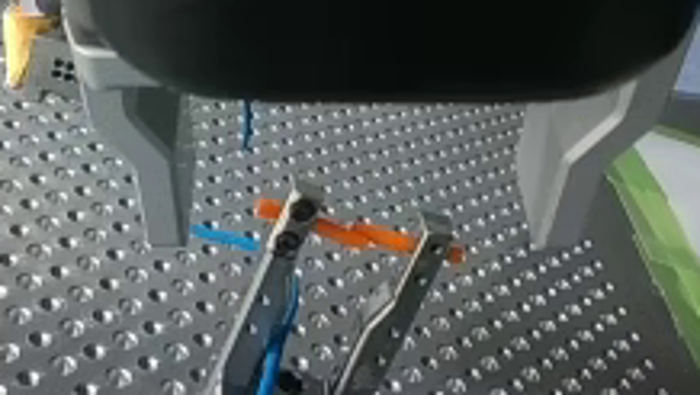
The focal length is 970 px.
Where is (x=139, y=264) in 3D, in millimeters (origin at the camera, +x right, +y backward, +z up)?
(-88, -404, -28)

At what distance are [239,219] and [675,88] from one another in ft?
1.558

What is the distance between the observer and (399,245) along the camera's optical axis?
17.4 cm

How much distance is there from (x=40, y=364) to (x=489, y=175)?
1.099 ft

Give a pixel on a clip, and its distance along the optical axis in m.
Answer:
[399, 313], 0.178 m

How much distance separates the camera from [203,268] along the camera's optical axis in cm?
41.8

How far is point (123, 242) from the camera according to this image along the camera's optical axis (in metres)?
0.413

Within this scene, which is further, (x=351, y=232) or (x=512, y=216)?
(x=512, y=216)

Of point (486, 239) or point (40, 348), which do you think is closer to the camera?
point (40, 348)

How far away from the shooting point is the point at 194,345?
0.376m

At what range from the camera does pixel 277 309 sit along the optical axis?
17.7cm

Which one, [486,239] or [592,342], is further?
[486,239]

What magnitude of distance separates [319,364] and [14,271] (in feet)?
0.412

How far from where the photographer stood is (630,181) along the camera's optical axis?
2.218 ft

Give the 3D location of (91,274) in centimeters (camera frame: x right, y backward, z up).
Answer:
(-10.4, -38.8, -3.1)

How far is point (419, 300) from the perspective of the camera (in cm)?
17.7

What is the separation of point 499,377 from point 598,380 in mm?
56

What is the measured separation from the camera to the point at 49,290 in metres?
0.371
